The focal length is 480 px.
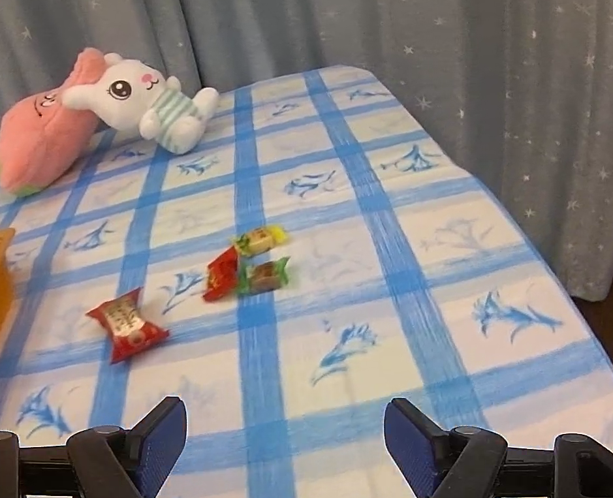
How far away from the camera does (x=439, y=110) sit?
36.23 inches

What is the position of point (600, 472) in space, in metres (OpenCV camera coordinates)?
(0.054, 0.039, 0.070)

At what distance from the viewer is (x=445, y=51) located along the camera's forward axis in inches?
33.45

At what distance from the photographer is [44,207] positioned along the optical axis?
1.963 ft

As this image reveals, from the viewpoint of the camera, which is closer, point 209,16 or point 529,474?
point 529,474

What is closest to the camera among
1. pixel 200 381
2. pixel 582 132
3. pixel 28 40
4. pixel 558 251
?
pixel 200 381

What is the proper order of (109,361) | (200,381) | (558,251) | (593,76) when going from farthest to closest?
(558,251), (593,76), (109,361), (200,381)

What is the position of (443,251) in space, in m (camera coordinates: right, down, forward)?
(0.112, 0.001, 0.388)

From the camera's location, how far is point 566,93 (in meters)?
0.955

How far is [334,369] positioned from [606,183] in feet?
3.413

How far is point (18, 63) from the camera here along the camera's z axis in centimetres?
75.9

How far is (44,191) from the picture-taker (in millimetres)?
643

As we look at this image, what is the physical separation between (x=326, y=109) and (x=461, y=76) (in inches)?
14.77

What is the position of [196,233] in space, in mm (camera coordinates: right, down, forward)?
(-106, -16, 468)

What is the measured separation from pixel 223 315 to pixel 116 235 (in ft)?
0.632

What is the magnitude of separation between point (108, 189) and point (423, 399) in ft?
1.590

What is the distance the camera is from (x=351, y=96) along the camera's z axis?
26.86 inches

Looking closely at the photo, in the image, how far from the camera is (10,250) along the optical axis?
0.528 m

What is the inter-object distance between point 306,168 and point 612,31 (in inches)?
31.98

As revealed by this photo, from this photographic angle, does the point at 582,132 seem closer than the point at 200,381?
No

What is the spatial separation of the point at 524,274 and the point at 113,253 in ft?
1.256

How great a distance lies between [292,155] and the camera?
561 millimetres

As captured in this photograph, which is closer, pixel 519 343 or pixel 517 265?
pixel 519 343
